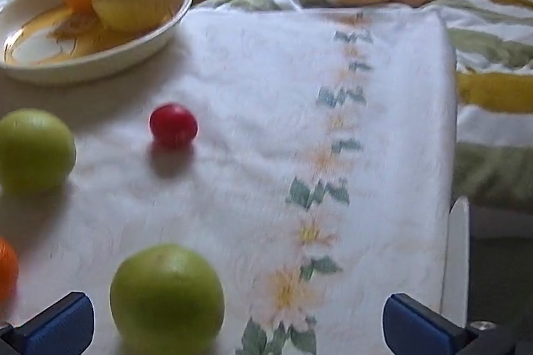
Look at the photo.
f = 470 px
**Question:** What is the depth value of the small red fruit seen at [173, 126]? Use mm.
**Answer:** approximately 294 mm

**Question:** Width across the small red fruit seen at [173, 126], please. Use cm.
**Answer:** approximately 3 cm

